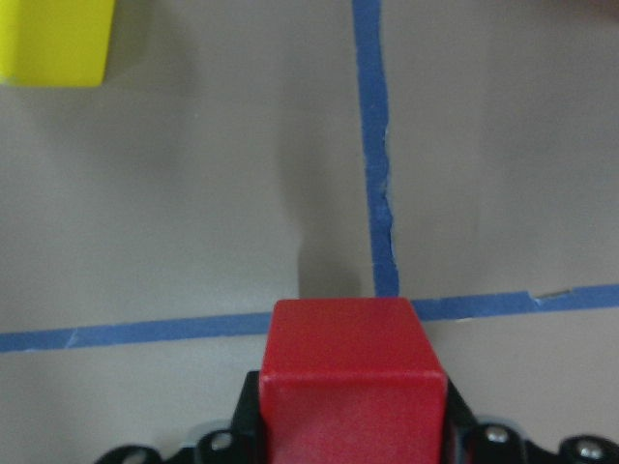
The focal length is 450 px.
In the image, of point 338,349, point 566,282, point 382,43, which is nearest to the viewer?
point 338,349

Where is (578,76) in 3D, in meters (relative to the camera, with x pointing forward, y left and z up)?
(0.150, -0.090, 0.052)

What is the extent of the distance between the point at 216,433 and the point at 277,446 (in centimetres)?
2.2

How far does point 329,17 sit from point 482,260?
0.341 feet

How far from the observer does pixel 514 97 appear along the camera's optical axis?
15.4 centimetres

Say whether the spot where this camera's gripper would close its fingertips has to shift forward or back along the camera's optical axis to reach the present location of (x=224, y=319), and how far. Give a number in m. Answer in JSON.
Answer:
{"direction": "forward", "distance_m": 0.029}

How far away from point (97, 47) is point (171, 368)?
13.2 cm

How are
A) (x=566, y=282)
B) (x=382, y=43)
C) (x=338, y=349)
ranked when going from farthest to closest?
(x=566, y=282) → (x=382, y=43) → (x=338, y=349)

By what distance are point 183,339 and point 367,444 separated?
0.323 ft

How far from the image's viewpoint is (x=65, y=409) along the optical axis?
0.692 ft

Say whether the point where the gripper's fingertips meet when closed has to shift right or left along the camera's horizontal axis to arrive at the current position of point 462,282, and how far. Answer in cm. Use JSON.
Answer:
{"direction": "right", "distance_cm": 4.7}

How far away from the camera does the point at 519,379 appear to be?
0.186 m

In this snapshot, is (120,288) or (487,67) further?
(120,288)

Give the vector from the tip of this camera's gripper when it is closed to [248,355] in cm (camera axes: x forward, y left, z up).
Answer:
(3.3, 3.9, 0.5)

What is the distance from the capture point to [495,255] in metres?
0.171

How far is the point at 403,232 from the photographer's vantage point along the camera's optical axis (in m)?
0.171

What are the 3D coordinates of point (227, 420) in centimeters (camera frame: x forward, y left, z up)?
(20.4, 3.8, -8.6)

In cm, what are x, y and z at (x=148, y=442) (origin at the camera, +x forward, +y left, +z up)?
(21.2, 7.7, -9.9)

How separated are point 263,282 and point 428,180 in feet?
0.249

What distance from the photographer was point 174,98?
0.163 metres

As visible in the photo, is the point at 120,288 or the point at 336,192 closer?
the point at 336,192

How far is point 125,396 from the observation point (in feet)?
0.674

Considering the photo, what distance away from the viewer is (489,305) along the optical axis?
6.99 inches

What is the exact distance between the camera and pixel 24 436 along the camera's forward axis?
0.218 metres

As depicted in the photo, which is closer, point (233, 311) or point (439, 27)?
point (439, 27)

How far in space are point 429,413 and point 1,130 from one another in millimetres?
182

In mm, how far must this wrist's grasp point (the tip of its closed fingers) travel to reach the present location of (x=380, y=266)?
49
